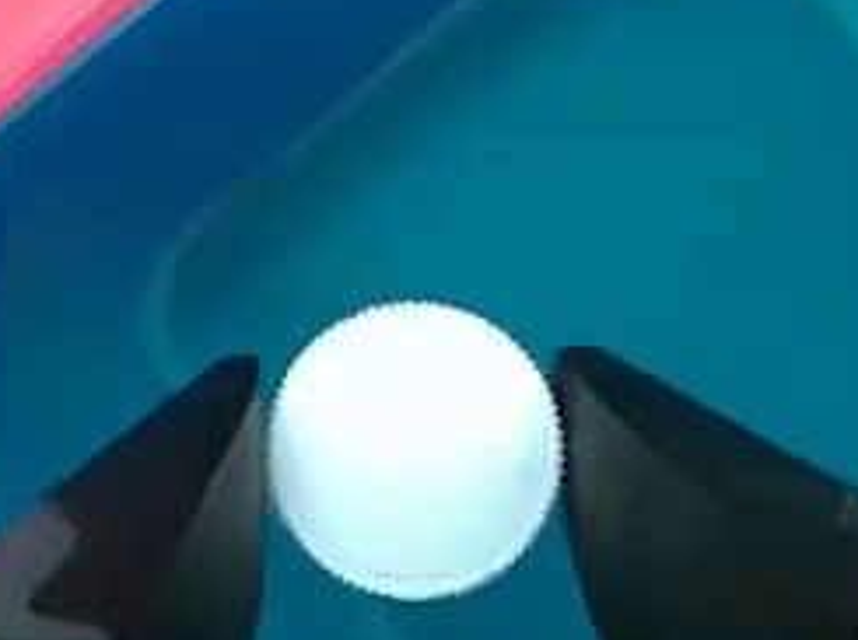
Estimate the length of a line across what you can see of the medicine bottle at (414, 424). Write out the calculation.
Real span ≈ 2.5 cm
Endpoints: (414, 302), (414, 599)
Apparent span = 599 - 302 = 297 px
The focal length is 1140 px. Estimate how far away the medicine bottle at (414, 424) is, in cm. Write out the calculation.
Distance = focal length * real span / apparent span = 1140 * 2.5 / 297 = 9.6 cm
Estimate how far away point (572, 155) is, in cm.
16.8
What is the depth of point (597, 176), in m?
0.167
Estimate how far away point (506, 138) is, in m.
0.169
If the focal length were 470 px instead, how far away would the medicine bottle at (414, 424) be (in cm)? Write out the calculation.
Distance = focal length * real span / apparent span = 470 * 2.5 / 297 = 4.0 cm
